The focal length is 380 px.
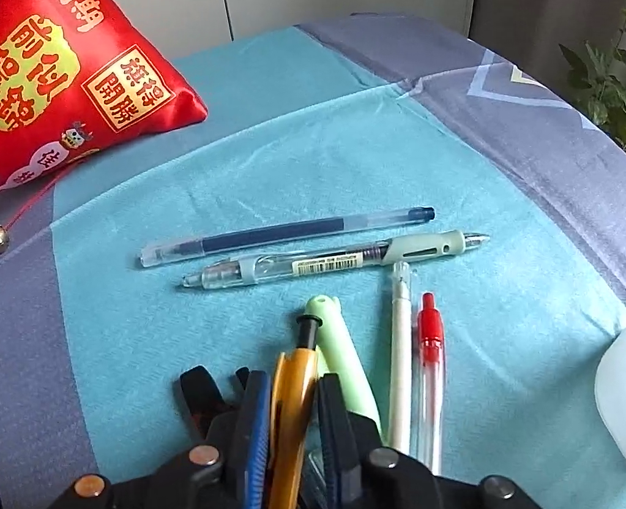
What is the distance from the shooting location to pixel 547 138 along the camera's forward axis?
8.92 inches

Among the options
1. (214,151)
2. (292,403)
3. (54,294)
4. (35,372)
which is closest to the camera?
(292,403)

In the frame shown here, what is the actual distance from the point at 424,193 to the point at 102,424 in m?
0.19

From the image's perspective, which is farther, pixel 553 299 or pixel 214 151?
pixel 214 151

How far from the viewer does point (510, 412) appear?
0.400ft

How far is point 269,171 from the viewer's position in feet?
0.67

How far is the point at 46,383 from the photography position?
13.3cm

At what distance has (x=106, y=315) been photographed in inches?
6.07

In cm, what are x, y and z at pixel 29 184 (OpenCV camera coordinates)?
(-21.0, -5.8, 21.8)

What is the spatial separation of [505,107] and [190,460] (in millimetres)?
296

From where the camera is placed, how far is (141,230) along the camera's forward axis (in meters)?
0.18

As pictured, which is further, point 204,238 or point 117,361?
point 204,238

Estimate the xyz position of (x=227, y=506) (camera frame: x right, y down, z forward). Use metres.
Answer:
(-0.017, 0.052, 0.063)

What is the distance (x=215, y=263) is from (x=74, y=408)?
9.1cm

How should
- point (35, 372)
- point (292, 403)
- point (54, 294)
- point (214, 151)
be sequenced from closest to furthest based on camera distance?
point (292, 403), point (35, 372), point (54, 294), point (214, 151)

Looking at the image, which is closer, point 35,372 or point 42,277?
point 35,372

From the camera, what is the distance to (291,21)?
536 millimetres

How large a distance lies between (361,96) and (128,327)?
0.21 meters

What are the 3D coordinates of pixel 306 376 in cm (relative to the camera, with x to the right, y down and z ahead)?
(-0.2, 3.9, 11.7)

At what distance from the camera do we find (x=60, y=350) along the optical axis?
14.3 cm

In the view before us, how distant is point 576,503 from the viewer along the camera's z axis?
0.10 meters

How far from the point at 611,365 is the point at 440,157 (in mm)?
147

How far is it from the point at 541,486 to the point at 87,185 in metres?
0.29
